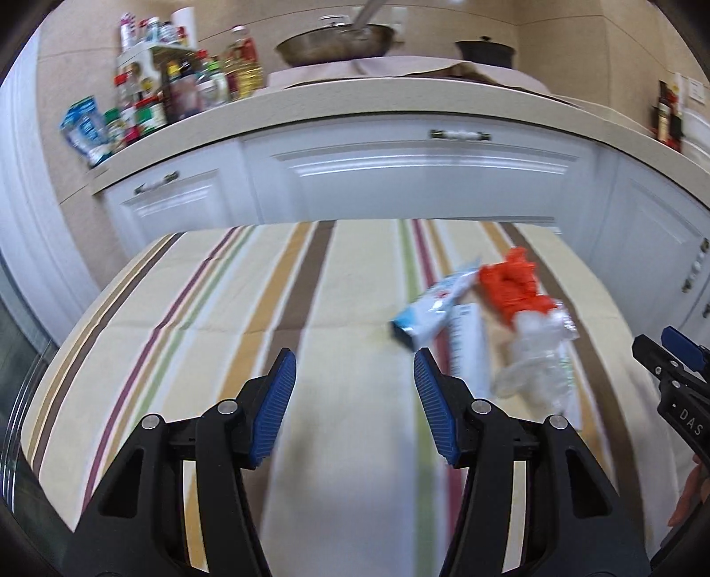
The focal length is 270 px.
Question: Quick one: depth of point (405, 60)? Reply in plain English.
Answer: Maybe 40.7 cm.

Question: Quick one: depth of point (349, 84)? Reply in plain English.
Answer: The camera is 34.6 cm from point (349, 84).

Question: I need the actual distance from the striped tablecloth near (213, 320) to point (445, 359), not the on-screen one. Reply in plain English.
Answer: I get 23.7 cm.

Question: Depth check: which is nearer the camera, point (445, 359) or the striped tablecloth near (213, 320)? Reply in plain English.
Answer: That would be point (445, 359).

Question: Would point (521, 151) be more than 82 cm from the camera in this shot? Answer yes or no.
Answer: no

Question: Point (263, 157) — depth? Reply in plain English.
Answer: Somewhere near 43.7 cm.

Question: Report the point-to-point distance between point (136, 270) and point (349, 84). Reply in plain English.
Answer: Close to 48.3 cm.

